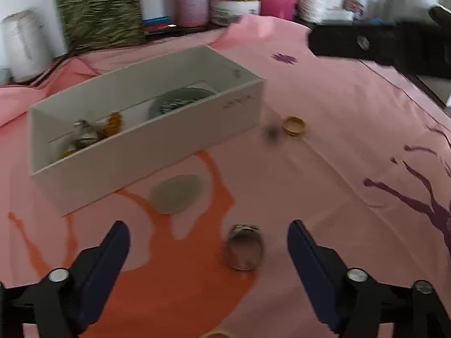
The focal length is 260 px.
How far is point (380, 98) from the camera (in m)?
0.262
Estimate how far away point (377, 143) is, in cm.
20.6
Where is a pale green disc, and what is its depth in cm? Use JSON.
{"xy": [175, 192], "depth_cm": 17.6}
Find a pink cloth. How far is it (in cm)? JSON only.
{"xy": [332, 166], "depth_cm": 18.9}
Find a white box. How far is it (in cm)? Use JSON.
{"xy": [146, 161], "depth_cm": 17.7}
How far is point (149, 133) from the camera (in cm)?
16.3
